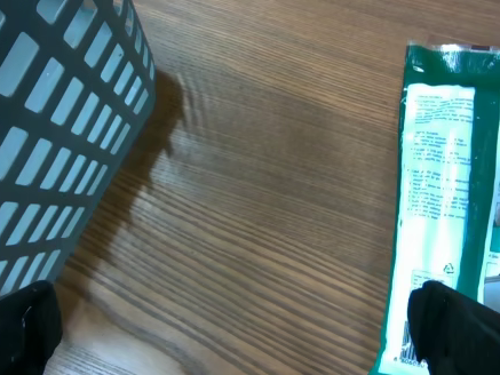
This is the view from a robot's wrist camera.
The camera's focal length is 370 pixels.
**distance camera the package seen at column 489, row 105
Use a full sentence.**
In camera coordinates, the package seen at column 489, row 105 has a depth of 30.1 centimeters.

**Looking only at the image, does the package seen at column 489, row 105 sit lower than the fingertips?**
No.

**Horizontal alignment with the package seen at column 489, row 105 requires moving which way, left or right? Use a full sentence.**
To bring the tool in line with the package seen at column 489, row 105, nudge it right.

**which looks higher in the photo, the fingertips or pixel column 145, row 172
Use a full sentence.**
Pixel column 145, row 172 is higher in the photo.

